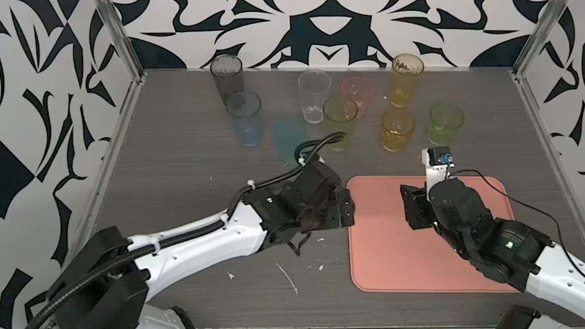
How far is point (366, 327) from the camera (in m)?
0.802
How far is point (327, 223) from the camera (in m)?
0.737
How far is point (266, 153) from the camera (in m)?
1.051
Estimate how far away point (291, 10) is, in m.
1.126
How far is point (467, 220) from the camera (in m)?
0.577
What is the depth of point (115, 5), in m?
1.105
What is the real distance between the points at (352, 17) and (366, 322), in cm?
77.1
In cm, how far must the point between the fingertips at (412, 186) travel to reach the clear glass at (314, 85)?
36.8
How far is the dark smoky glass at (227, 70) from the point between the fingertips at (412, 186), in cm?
59.5
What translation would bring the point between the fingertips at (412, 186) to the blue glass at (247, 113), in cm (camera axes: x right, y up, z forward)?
-35.3, 14.4, 15.0
